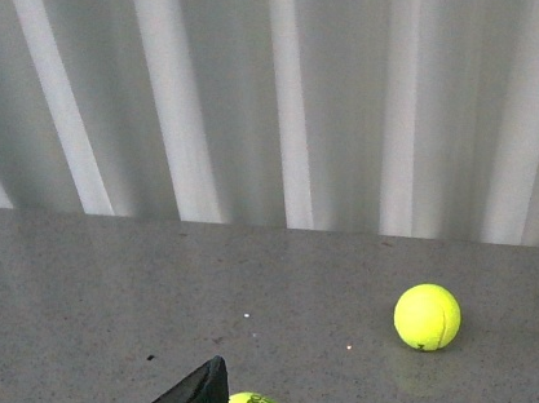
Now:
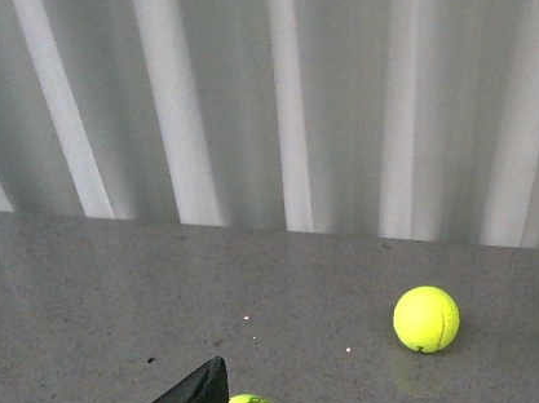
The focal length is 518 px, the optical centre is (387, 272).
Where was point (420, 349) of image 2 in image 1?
[421, 347]
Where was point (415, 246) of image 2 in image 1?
[416, 243]
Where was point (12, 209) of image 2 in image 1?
[11, 206]
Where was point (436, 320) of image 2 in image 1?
[437, 318]
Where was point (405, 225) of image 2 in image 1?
[406, 222]
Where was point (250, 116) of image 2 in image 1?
[250, 114]
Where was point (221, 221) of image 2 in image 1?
[221, 218]
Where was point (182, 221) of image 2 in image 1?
[182, 218]
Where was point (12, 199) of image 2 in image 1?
[11, 196]
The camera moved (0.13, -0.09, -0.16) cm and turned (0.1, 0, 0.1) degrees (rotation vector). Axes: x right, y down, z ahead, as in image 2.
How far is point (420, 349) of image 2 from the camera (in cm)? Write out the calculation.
Match in image 1: (421, 347)
Lens distortion: small
With the camera's turn undone = (421, 347) rotated by (-0.1, 0, -0.1) degrees = (421, 348)
Disparity in x = 421 - 420 = 1 px, too small to triangulate
Depth by eye: about 51.8 cm
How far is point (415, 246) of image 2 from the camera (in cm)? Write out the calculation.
Match in image 1: (416, 243)
Lens distortion: small
With the camera's turn undone = (416, 243) rotated by (-0.1, 0, -0.1) degrees = (416, 244)
Disparity in y = 244 - 246 = -2 px, too small to triangulate
Depth by eye: about 73.0 cm
